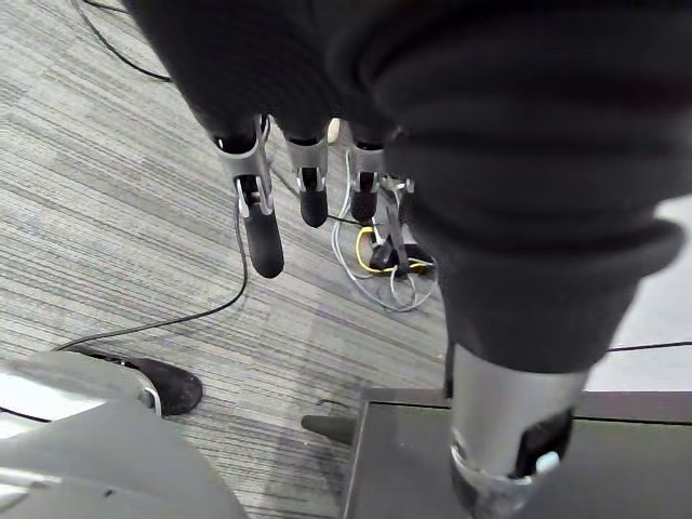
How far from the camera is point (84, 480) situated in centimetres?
7.7

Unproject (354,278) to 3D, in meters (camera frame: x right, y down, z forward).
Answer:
(-0.005, 0.016, 0.707)

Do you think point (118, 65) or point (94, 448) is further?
point (118, 65)

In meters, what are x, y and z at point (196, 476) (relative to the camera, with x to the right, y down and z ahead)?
(-0.051, 0.065, 0.104)

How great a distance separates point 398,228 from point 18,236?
2.125ft

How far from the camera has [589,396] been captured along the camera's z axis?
0.188 meters

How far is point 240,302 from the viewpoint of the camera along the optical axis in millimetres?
577

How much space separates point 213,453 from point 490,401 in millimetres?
555

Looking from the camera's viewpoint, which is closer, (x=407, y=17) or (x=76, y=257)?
(x=407, y=17)

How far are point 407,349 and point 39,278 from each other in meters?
0.645

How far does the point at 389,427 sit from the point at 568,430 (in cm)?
28.9

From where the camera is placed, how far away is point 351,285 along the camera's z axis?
70.2cm

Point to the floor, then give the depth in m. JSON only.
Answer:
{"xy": [107, 216], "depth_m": 0.519}

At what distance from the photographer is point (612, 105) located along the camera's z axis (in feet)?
0.129

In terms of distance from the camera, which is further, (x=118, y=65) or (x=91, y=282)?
(x=118, y=65)

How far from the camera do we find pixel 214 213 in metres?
0.602

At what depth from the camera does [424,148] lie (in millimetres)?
51

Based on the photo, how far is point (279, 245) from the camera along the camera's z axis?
13.3 cm
